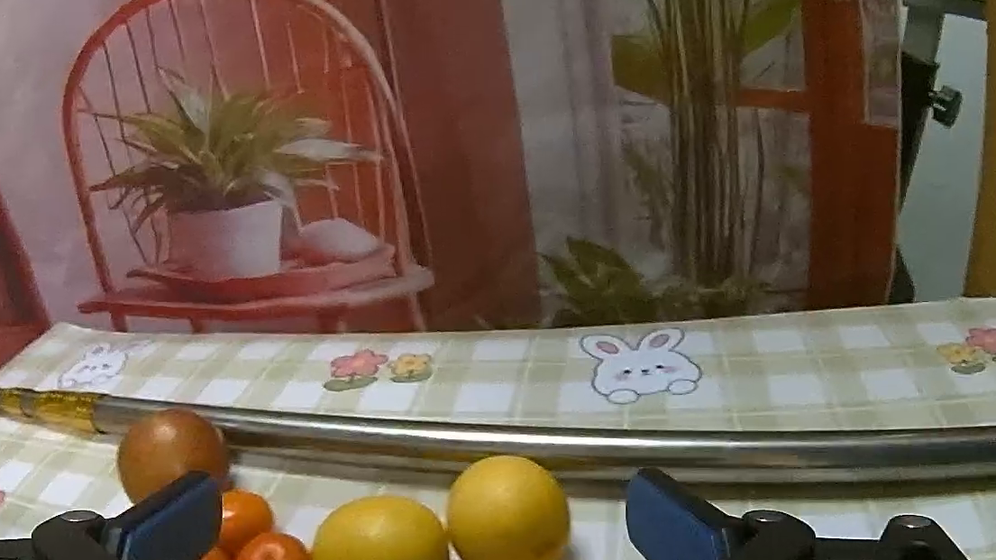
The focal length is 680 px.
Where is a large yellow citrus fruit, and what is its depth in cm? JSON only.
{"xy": [507, 516], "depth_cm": 26.8}
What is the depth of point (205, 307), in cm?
77.6
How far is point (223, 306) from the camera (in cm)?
77.0
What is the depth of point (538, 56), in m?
0.578
